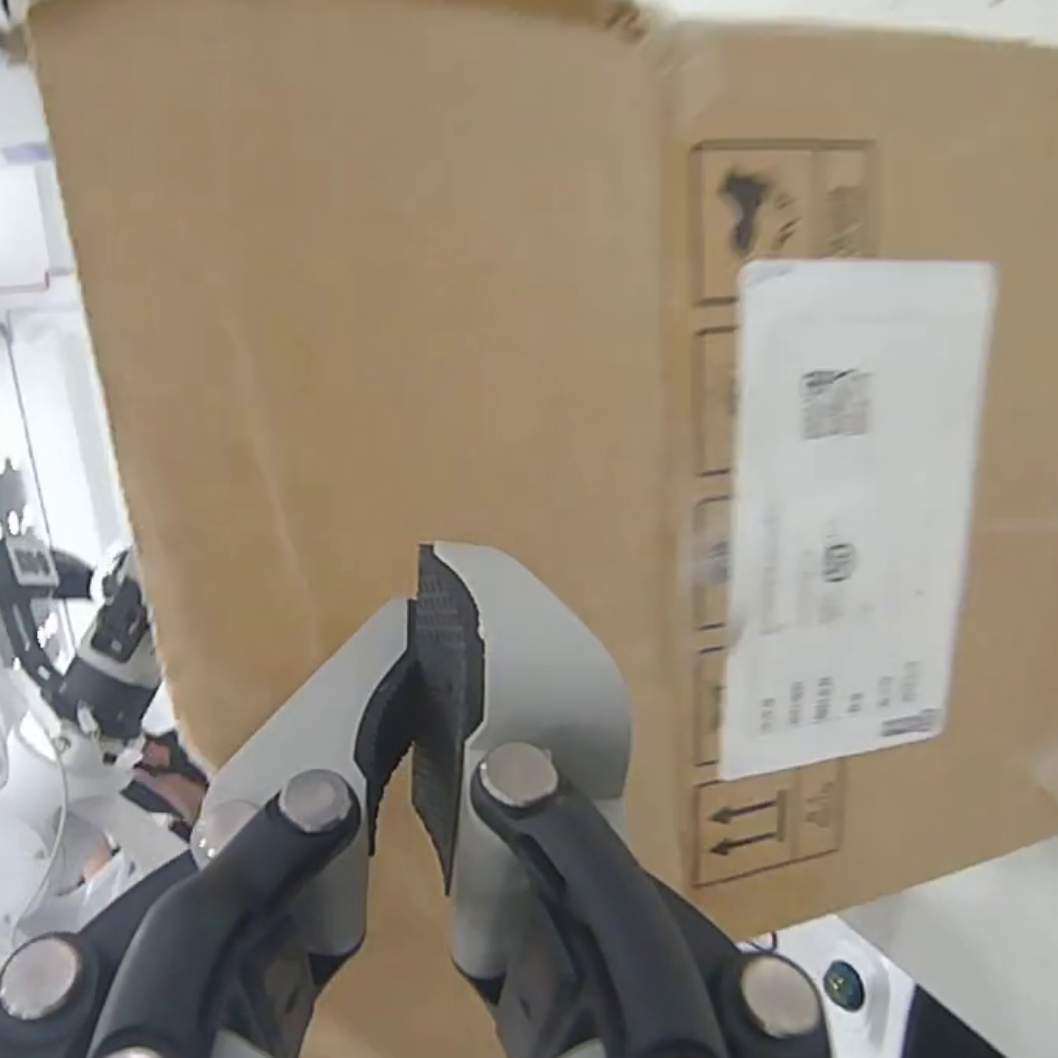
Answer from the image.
depth of the white shipping label @ x=858, y=511
In cm, please. Answer in JSON. Answer: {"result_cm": 18.7}
real length of the white shipping label @ x=858, y=511 (cm)? Answer in JSON. Answer: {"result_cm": 13.0}
